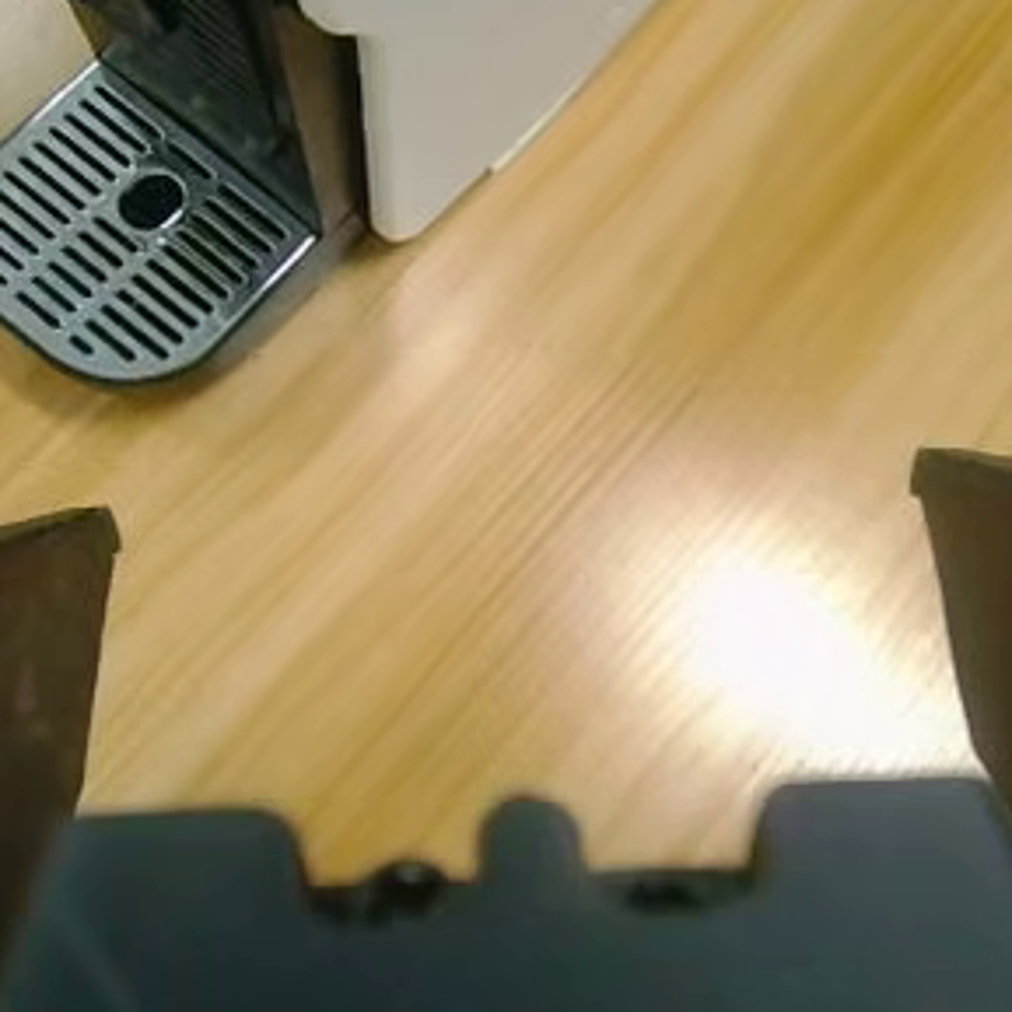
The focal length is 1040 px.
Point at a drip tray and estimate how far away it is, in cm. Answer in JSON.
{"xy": [113, 239], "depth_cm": 28.8}
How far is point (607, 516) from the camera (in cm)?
31.4
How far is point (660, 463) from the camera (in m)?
0.32
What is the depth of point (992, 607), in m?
0.11
